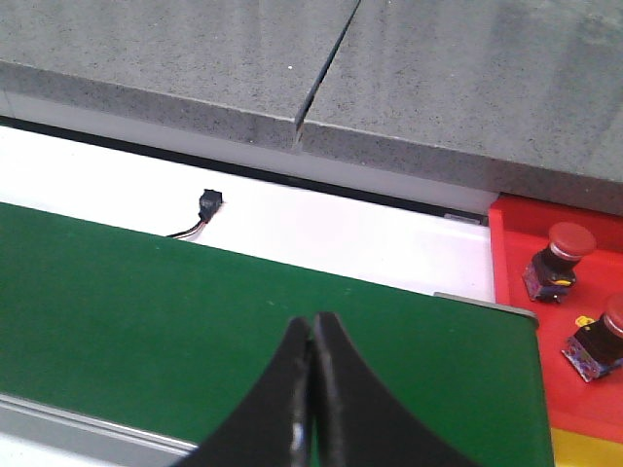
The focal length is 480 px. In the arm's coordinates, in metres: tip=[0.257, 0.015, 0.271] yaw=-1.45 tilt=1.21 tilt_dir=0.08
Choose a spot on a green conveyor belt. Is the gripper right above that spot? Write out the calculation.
Green conveyor belt: at (137, 330)
Spot straight below the gripper: below the picture
Error right in the picture ≈ -0.108 m
Error up in the picture ≈ 0.133 m
Picture right, in the arm's axes = (cos(yaw), sin(yaw)) = (cos(-1.45), sin(-1.45)) = (0.121, -0.993)
Picture up, in the arm's axes = (-sin(yaw), cos(yaw)) = (0.993, 0.121)
Move = error right × picture right + error up × picture up = -0.108 × (0.121, -0.993) + 0.133 × (0.993, 0.121) = (0.119, 0.123) m
Goal = tip + move = (0.257, 0.015) + (0.119, 0.123) = (0.376, 0.138) m
Distance to move = √(0.119² + 0.123²) = 0.171 m
Lined up (within 0.02 m)? 0.171 ≥ 0.02, so no
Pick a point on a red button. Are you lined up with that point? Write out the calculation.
Red button: at (568, 235)
Spot straight below the gripper: below the picture
Error right in the picture ≈ 0.233 m
Error up in the picture ≈ 0.237 m
Picture right, in the arm's axes = (cos(yaw), sin(yaw)) = (cos(-1.45), sin(-1.45)) = (0.121, -0.993)
Picture up, in the arm's axes = (-sin(yaw), cos(yaw)) = (0.993, 0.121)
Move = error right × picture right + error up × picture up = 0.233 × (0.121, -0.993) + 0.237 × (0.993, 0.121) = (0.264, -0.203) m
Goal = tip + move = (0.257, 0.015) + (0.264, -0.203) = (0.521, -0.188) m
Distance to move = √(0.264² + (-0.203)²) = 0.333 m
Lined up (within 0.02 m)? 0.333 ≥ 0.02, so no
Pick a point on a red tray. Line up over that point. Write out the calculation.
Red tray: at (582, 408)
Spot straight below the gripper: below the picture
Error right in the picture ≈ 0.232 m
Error up in the picture ≈ 0.123 m
Picture right, in the arm's axes = (cos(yaw), sin(yaw)) = (cos(-1.45), sin(-1.45)) = (0.121, -0.993)
Picture up, in the arm's axes = (-sin(yaw), cos(yaw)) = (0.993, 0.121)
Move = error right × picture right + error up × picture up = 0.232 × (0.121, -0.993) + 0.123 × (0.993, 0.121) = (0.150, -0.215) m
Goal = tip + move = (0.257, 0.015) + (0.150, -0.215) = (0.407, -0.200) m
Distance to move = √(0.150² + (-0.215)²) = 0.262 m
Lined up to begin with (within 0.02 m)? 0.262 ≥ 0.02, so no
